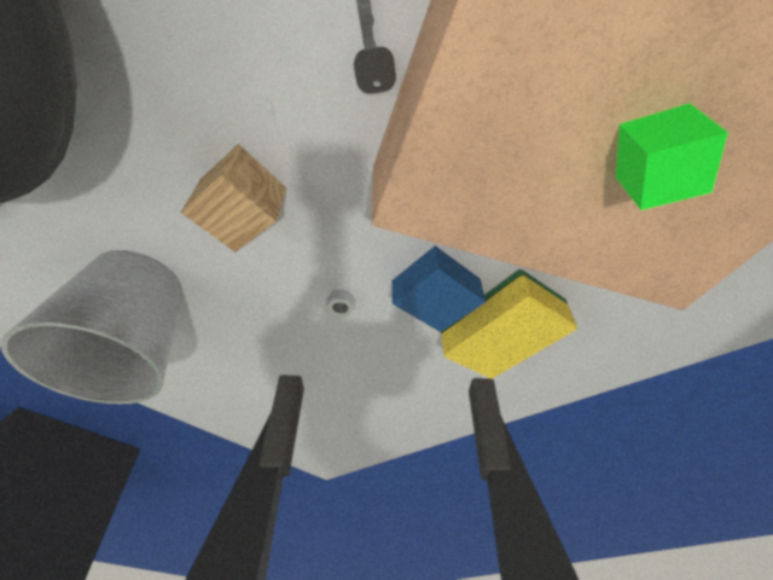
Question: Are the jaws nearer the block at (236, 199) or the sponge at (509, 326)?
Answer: the block

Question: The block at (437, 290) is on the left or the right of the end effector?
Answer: right

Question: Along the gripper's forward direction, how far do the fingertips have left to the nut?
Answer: 14.9 cm

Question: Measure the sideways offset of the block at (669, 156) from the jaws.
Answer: right 9.9 cm

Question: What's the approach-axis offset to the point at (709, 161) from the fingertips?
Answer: 7.3 cm

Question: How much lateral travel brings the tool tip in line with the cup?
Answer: left 16.3 cm

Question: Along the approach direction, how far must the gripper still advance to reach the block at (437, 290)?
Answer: 13.1 cm

